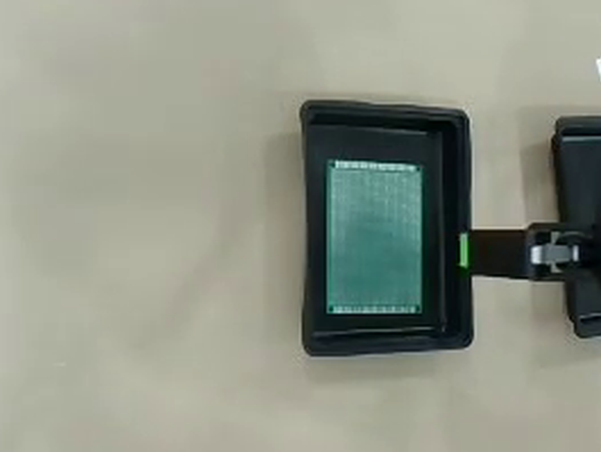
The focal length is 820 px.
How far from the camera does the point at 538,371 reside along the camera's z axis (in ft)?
2.22

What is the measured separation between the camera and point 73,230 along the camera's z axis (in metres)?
0.59

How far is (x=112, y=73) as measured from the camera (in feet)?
1.97

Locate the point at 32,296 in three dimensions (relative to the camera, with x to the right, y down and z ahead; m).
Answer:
(-0.197, 0.048, 0.577)

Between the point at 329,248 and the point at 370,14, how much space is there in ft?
0.64

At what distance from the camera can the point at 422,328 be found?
2.119 feet

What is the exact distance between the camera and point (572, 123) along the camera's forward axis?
2.180 feet

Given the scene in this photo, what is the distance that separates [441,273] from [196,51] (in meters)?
0.26

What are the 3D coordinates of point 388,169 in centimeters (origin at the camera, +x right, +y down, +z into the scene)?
(7.0, -4.6, 65.0)

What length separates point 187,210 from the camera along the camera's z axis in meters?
0.61

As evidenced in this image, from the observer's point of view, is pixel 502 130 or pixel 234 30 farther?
pixel 502 130

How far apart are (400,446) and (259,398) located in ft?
0.41

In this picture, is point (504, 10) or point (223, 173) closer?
point (223, 173)

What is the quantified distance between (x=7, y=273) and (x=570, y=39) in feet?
1.69

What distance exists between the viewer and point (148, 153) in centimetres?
60.4

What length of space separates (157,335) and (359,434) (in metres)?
0.18

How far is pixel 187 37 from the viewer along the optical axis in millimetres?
615

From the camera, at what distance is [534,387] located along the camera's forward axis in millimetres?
674

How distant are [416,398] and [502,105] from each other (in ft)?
0.84

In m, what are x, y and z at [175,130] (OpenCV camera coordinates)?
(-0.095, -0.072, 0.610)
